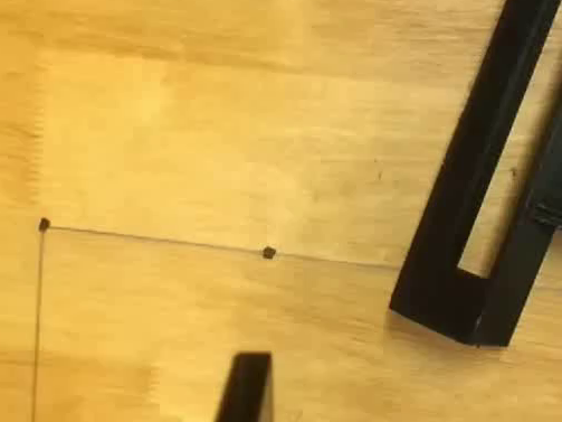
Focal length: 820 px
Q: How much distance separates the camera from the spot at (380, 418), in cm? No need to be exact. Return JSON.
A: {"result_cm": 34}
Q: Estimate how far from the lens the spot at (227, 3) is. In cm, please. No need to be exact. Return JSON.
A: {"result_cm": 36}
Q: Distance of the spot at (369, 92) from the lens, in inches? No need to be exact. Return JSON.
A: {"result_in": 14}
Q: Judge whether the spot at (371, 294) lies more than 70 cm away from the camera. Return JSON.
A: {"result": false}
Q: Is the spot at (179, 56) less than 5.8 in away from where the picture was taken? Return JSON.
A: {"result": false}
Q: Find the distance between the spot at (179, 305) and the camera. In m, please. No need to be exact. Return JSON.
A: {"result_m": 0.36}
